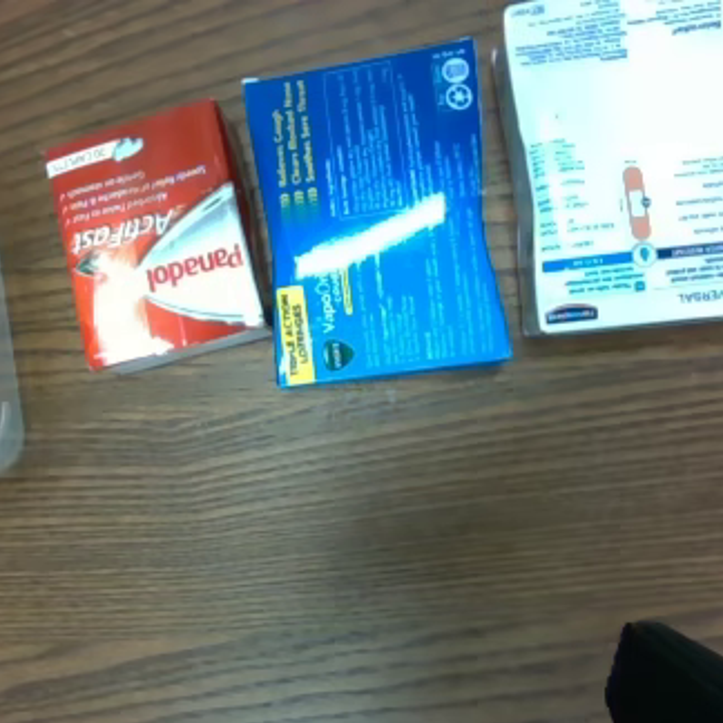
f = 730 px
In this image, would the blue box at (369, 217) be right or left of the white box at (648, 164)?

left

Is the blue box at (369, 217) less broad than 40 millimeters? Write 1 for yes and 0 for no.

0

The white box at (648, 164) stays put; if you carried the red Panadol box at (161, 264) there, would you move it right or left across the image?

right

